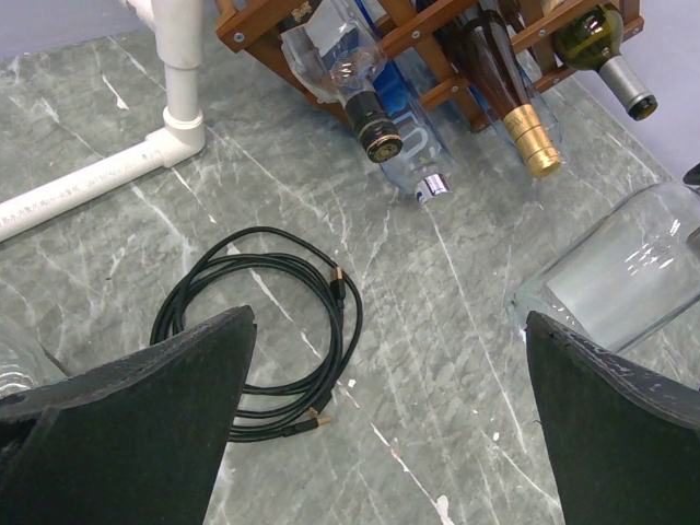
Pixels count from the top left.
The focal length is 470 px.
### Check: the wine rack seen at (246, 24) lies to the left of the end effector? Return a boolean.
True

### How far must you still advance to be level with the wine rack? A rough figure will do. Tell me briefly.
Looks like 11 inches.

